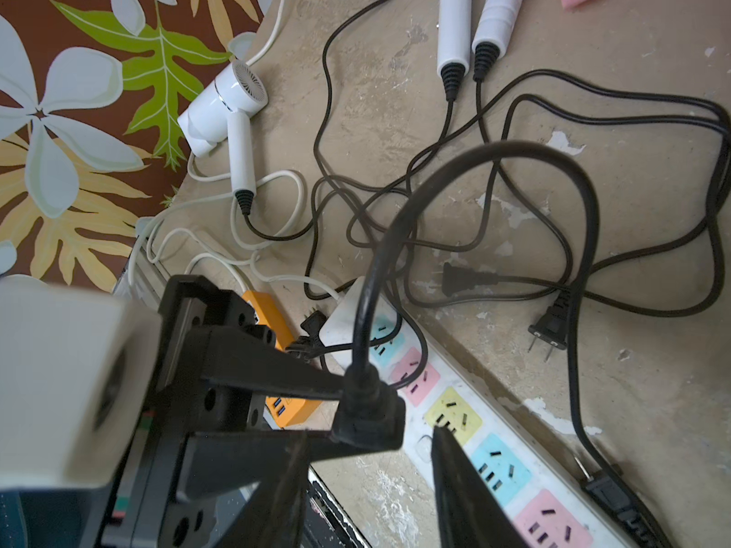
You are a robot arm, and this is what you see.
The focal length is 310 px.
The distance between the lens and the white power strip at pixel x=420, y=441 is 25.0 cm.
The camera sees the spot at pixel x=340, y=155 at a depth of 39.9 cm.
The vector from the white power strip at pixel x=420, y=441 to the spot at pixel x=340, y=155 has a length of 31.8 cm.
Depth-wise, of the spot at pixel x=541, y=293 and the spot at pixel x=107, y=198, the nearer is the spot at pixel x=541, y=293.
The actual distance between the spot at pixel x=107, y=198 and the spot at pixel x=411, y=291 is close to 58.7 cm.
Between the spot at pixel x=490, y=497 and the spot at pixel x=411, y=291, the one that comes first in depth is the spot at pixel x=490, y=497.
